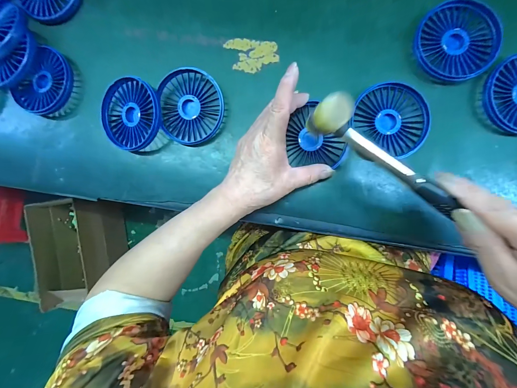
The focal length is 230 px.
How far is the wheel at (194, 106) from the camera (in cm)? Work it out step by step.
Edge pixels: (190, 67), (190, 146)
True size ≈ 10.0 cm
Apparent size = 146 − 67 = 79 px
Distance from the camera = focal length × true size ÷ apparent size = 230 × 10.0 ÷ 79 = 29.1 cm
